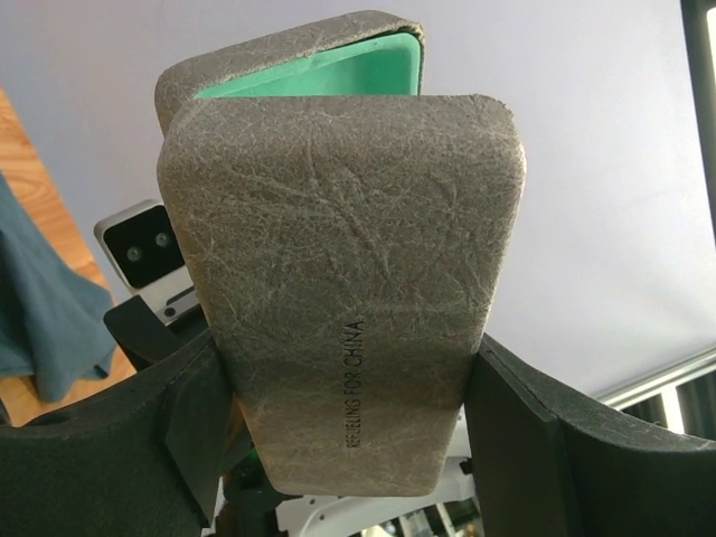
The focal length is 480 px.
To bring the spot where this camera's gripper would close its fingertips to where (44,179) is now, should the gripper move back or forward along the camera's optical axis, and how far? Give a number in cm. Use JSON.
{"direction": "forward", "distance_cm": 43.6}

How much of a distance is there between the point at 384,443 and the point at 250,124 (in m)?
0.097

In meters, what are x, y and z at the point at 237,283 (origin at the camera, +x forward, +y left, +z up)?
(0.096, 0.024, -0.003)

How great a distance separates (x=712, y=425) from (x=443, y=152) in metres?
3.703

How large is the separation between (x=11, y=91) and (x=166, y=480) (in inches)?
28.82

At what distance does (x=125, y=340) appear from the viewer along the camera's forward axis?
0.231 m

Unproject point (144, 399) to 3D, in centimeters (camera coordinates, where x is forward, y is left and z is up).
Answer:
(8.4, 3.8, -2.3)

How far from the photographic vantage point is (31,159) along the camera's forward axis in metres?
0.573

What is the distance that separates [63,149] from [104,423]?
27.71 inches

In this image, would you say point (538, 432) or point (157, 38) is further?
point (157, 38)

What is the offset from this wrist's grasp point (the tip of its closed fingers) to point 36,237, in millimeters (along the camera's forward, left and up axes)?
(341, 329, 52)

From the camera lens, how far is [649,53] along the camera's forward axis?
72.9 centimetres

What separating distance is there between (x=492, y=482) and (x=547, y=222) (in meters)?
0.730

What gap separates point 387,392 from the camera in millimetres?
120

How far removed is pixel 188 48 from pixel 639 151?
2.275ft

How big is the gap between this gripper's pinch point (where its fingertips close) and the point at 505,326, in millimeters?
714

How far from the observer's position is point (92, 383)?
0.517m

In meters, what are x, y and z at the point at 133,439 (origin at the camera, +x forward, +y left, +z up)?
(0.071, 0.033, -0.025)

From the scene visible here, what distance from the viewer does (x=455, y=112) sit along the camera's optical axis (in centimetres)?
8.3

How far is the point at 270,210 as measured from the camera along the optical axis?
8.4 cm

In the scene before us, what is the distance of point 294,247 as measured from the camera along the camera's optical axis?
9.0 centimetres

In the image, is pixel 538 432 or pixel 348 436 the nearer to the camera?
pixel 538 432

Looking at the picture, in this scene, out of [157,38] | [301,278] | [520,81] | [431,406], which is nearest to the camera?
[301,278]

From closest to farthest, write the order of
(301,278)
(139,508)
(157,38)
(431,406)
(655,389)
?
(139,508), (301,278), (431,406), (157,38), (655,389)

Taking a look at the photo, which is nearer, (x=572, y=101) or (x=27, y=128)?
(x=27, y=128)

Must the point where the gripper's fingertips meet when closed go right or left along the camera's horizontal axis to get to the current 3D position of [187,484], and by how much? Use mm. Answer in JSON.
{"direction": "left", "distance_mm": 31}

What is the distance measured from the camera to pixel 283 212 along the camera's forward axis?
84 millimetres
